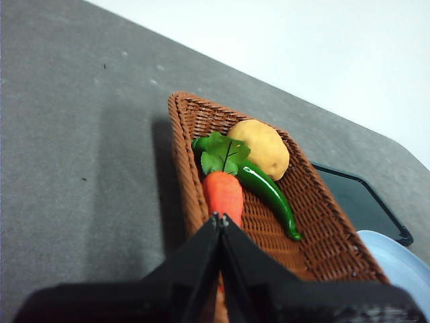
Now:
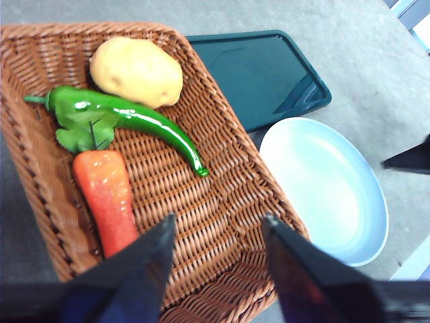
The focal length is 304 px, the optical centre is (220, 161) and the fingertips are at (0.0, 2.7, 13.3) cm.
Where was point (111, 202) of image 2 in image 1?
[228, 210]
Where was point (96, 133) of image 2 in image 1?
[227, 163]
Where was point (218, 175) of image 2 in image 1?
[309, 244]
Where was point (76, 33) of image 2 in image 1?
[225, 112]
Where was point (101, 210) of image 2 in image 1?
[220, 210]
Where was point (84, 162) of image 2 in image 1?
[216, 176]
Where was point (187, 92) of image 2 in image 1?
[289, 175]
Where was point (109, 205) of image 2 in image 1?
[227, 209]
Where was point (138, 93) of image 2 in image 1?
[257, 156]
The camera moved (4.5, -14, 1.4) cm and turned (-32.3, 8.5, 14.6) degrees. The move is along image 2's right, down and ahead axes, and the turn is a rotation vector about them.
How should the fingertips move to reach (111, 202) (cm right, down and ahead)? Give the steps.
Same point in image 1: (228, 210)
Lens distortion: small
With the camera's turn undone = (228, 210) rotated by (32.3, -8.5, -14.6) degrees = (170, 35)
Disparity in y = 35 - 202 = -167 px
Pixels from centre = 35 - 161 = -126 px
Depth = (focal length · move down - pixels from centre · move ahead) / disparity = (304 · (-14) - (-126) · 1.4) / (-167) = (-4256 - (-176.4)) / (-167) = -4079.6 / (-167) = 24.4 cm
Right of the camera = (x - centre x) · depth / focal length = (111 - 220) · 24.4 / 304 = -8.7 cm
Down from the camera = (y - centre y) · depth / focal length = (202 - 161) · 24.4 / 304 = 3.3 cm
From the fingertips = (right, down, depth) - fingertips = (-8.7, 3.3, 24.4) - (0.0, 2.7, 13.3) = (-8.7, 0.6, 11.1) cm
Would the fingertips close on that exact spot? no
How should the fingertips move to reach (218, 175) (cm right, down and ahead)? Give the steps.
Same point in image 1: (309, 244)
Lens distortion: small
With the camera's turn undone = (309, 244) rotated by (32.3, -8.5, -14.6) degrees = (258, 50)
Disparity in y = 50 - 175 = -125 px
Pixels from centre = 50 - 161 = -111 px
Depth = (focal length · move down - pixels from centre · move ahead) / disparity = (304 · (-14) - (-111) · 1.4) / (-125) = (-4256 - (-155.4)) / (-125) = -4100.6 / (-125) = 32.8 cm
Right of the camera = (x - centre x) · depth / focal length = (218 - 220) · 32.8 / 304 = -0.2 cm
Down from the camera = (y - centre y) · depth / focal length = (175 - 161) · 32.8 / 304 = 1.5 cm
From the fingertips = (right, down, depth) - fingertips = (-0.2, 1.5, 32.8) - (0.0, 2.7, 13.3) = (-0.2, -1.2, 19.5) cm
Would the fingertips close on that exact spot? no
